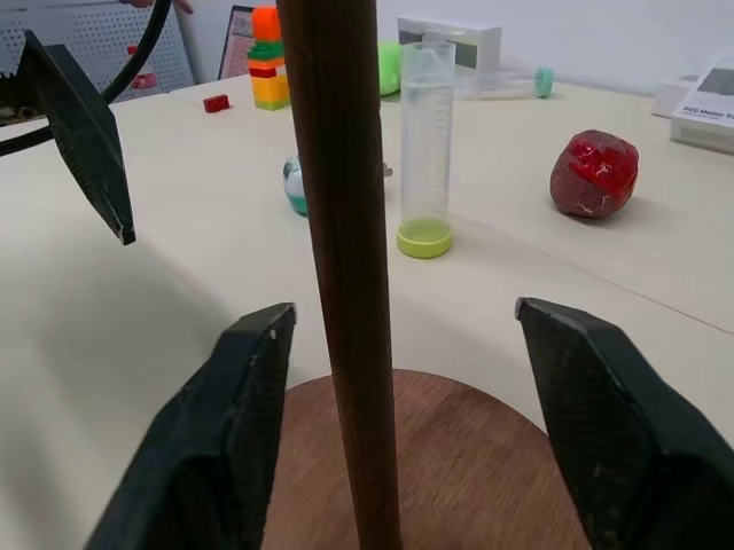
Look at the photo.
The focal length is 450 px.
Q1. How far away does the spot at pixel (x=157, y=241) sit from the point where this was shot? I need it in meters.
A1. Approximately 0.311 meters.

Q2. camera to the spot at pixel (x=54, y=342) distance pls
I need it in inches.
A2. Close to 9.1 inches.

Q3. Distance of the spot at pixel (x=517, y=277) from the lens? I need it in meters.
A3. Close to 0.262 meters.

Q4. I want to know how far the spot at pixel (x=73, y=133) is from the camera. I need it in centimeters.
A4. The camera is 13.2 centimeters from the spot at pixel (x=73, y=133).

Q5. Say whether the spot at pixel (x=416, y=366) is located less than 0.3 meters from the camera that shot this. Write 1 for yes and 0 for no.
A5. 1

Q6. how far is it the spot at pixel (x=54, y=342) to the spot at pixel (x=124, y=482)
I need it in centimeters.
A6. I'd say 21.5 centimeters.

